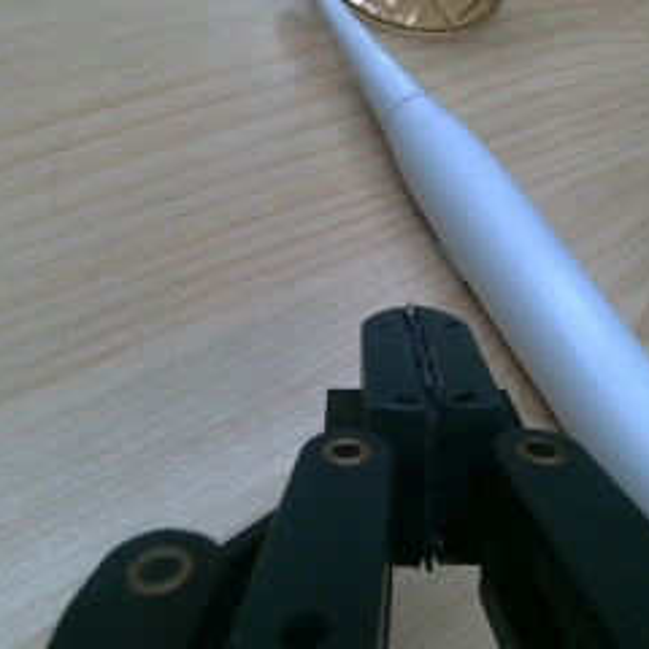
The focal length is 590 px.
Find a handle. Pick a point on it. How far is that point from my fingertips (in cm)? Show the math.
Where the fingertips would meet: pixel (399, 363), depth ≈ 11.4 cm
Handle: pixel (534, 285), depth ≈ 13.8 cm
Forward = object depth − fingertip depth = 13.8 − 11.4 = 2.4 cm
Right of the fingertips ≈ 3.4 cm
Down from the fingertips ≈ -1.7 cm
Distance = √(forward² + right² + down²) = √(2.4² + 3.4² + (-1.7)²) = 4.5 cm
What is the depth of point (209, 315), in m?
0.145
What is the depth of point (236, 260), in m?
0.153
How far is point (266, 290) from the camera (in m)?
0.150
